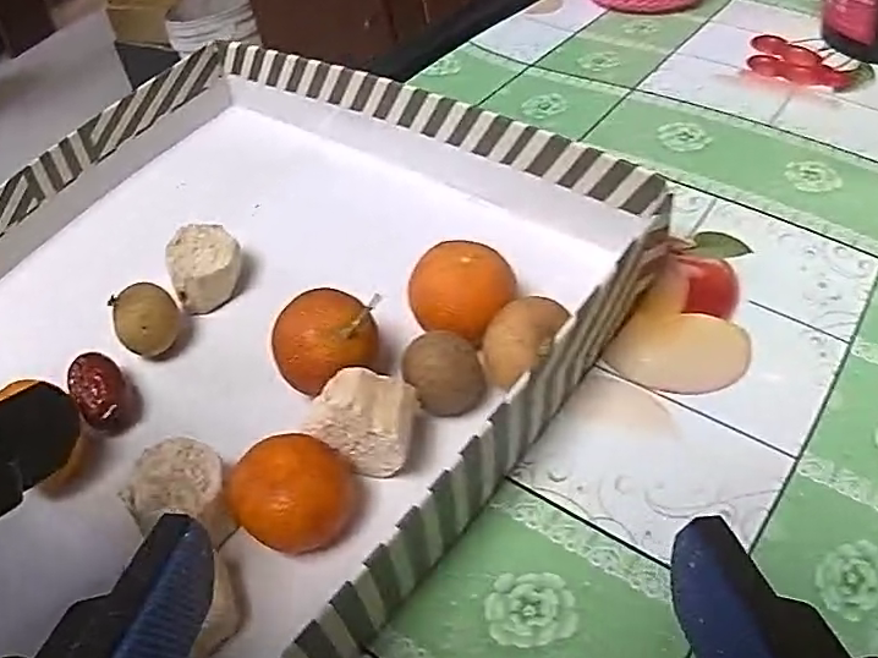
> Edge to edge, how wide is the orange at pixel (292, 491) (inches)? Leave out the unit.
1.2
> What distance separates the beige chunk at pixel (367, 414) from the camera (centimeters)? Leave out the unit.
18.7
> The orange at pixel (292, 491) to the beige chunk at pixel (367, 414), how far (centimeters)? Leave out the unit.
2.7
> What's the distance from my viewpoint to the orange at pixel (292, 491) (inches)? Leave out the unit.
6.9
